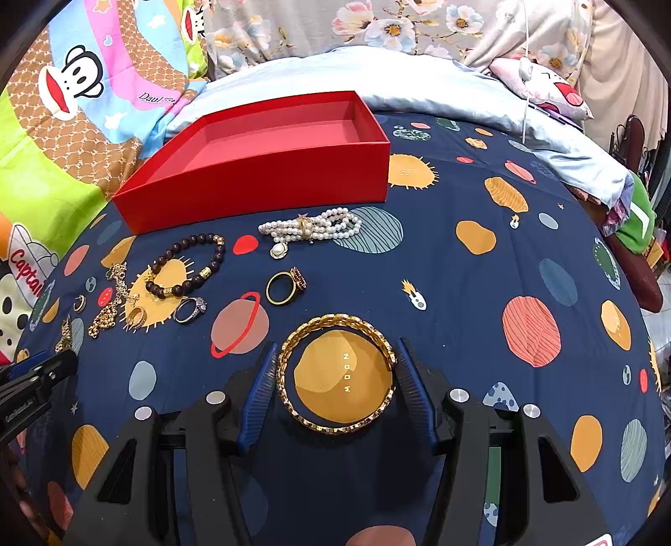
From the red open box at pixel x=260, y=168, how far is pixel x=422, y=424, in inches? A rough figure will do. Answer in JSON.
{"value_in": 7}
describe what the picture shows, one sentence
A gripper is over a navy planet-print cloth with a gold bangle between its jaws, other jewelry scattered around and an open red box behind.
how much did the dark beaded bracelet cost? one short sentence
Can't tell its price from a photo.
How far does the pale blue quilt at pixel x=420, y=93 sit from pixel x=310, y=82, in inches? A rough figure will do. Answer in JSON.
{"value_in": 10}
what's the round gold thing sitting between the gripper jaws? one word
Bangle
From the camera, how far is the pale blue quilt at pixel x=420, y=93, in inches? A rough figure will do. Answer in JSON.
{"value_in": 15}
What's the distance from my viewpoint to pixel x=422, y=424, in inches? A rough figure will do. Answer in JSON.
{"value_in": 3}
